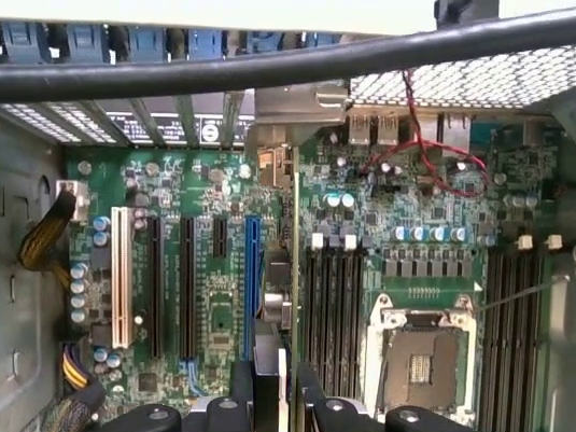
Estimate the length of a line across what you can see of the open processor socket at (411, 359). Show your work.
Real span: about 8.0 cm
Endpoints: (361, 358), (475, 361)
Span in pixels = sqrt((475 - 361)^2 + (361 - 358)^2) = 114 px
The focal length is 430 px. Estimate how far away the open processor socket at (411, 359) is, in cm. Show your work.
Depth = focal length * real span / span in pixels = 430 * 8.0 / 114 = 30.2 cm
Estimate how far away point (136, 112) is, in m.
0.192
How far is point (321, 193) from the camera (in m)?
0.276
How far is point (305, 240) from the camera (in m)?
0.277
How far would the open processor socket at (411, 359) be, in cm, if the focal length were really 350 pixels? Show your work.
Depth = focal length * real span / span in pixels = 350 * 8.0 / 114 = 24.6 cm
